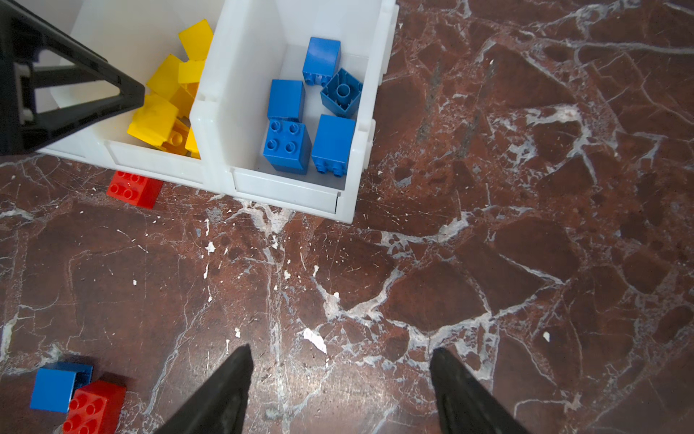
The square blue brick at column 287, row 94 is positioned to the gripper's left.
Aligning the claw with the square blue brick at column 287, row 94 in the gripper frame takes 4.7 cm left and 8.1 cm up.
